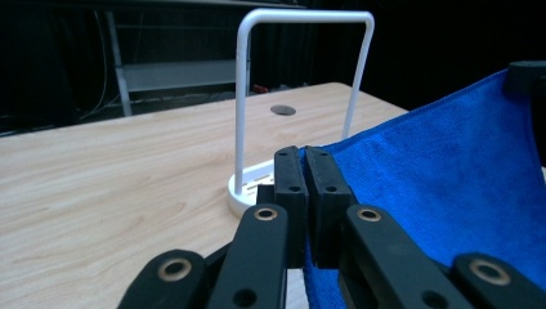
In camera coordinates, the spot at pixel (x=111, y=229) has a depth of 262 mm.
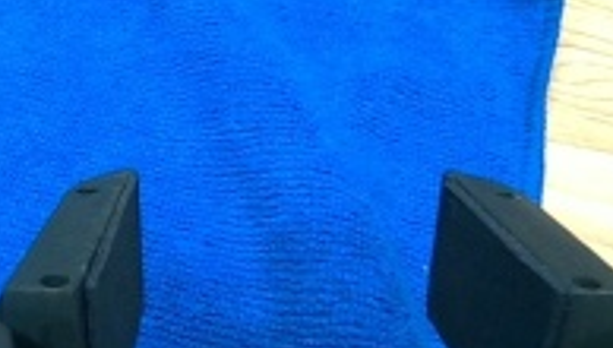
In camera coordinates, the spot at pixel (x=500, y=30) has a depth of 203 mm.
